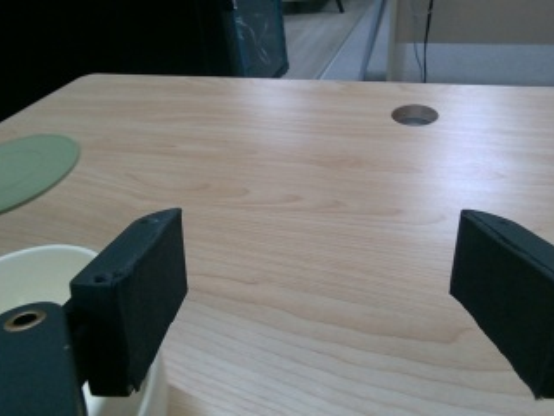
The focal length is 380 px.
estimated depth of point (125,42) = 50 inches
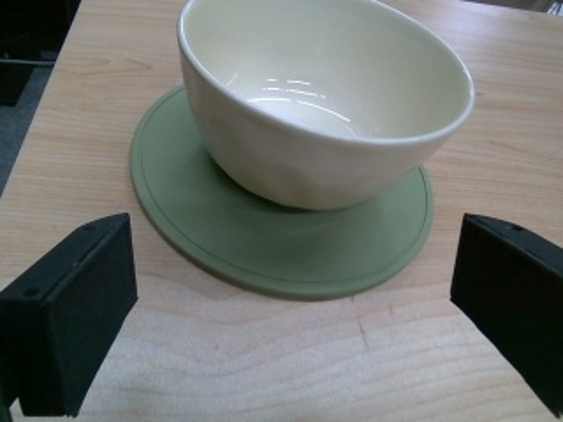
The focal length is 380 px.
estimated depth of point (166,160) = 7 inches
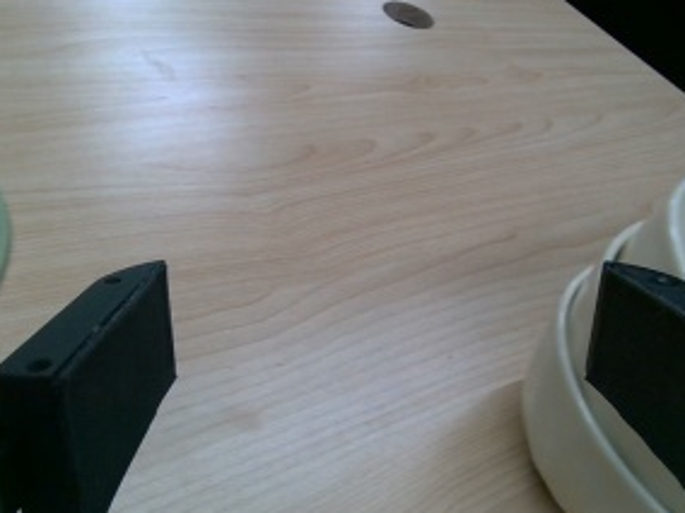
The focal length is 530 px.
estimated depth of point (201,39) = 14 inches
